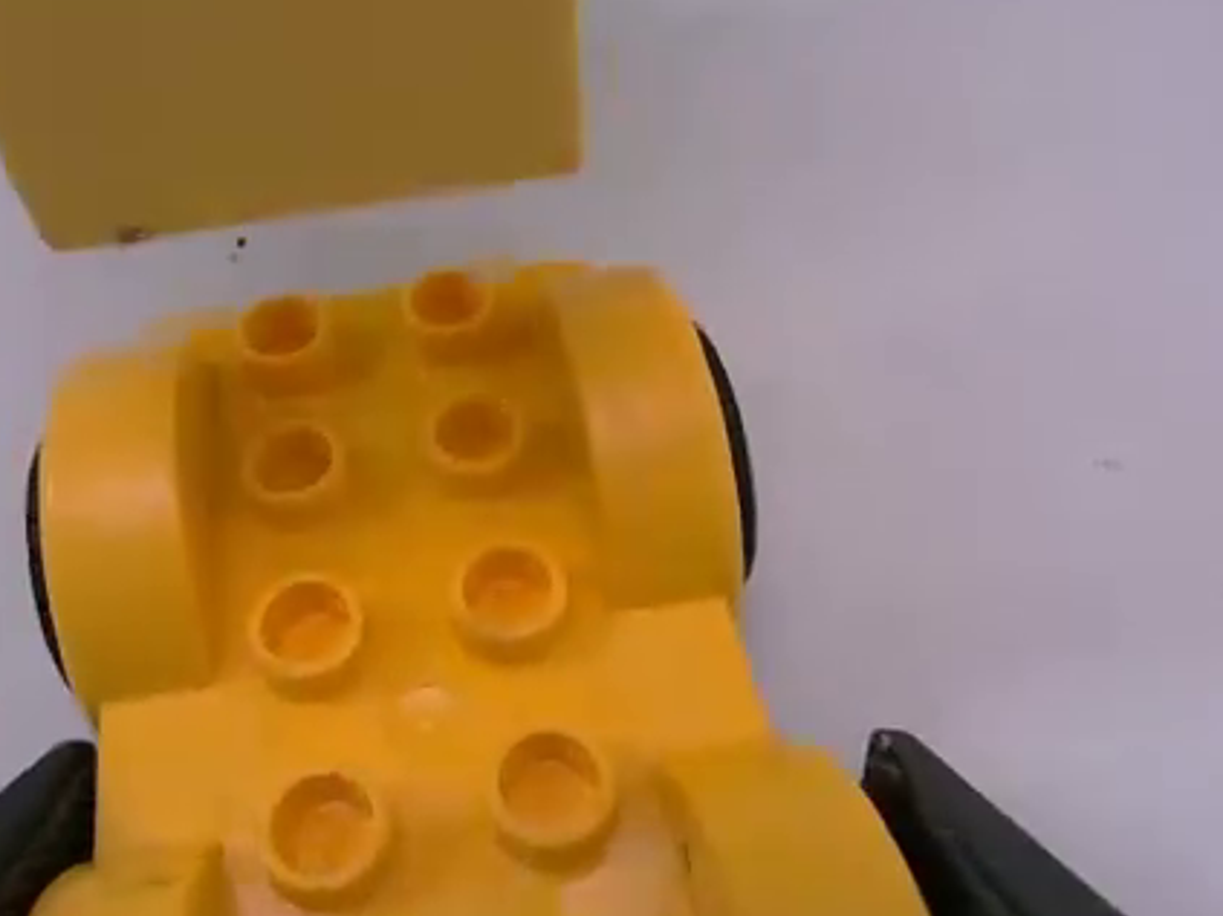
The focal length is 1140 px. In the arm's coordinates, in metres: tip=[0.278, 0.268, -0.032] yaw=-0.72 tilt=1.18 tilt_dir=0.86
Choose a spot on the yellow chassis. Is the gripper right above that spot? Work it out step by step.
Yellow chassis: at (426, 668)
Spot straight below the gripper: (480, 804)
Gap right in the image ≈ -0.003 m
Gap up in the image ≈ 0.004 m
Image right, in the arm's axes = (cos(yaw), sin(yaw)) = (cos(-0.72), sin(-0.72)) = (0.752, -0.659)
Image up, in the arm's axes = (-sin(yaw), cos(yaw)) = (0.659, 0.752)
Move = gap right × image right + gap up × image up = -0.003 × (0.752, -0.659) + 0.004 × (0.659, 0.752) = (0.000, 0.005) m
New position = tip + move = (0.278, 0.268) + (0.000, 0.005) = (0.278, 0.273) m
Length of the move = √(0.000² + 0.005²) = 0.005 m
Lined up (within 0.02 m)? 0.005 < 0.02, so yes
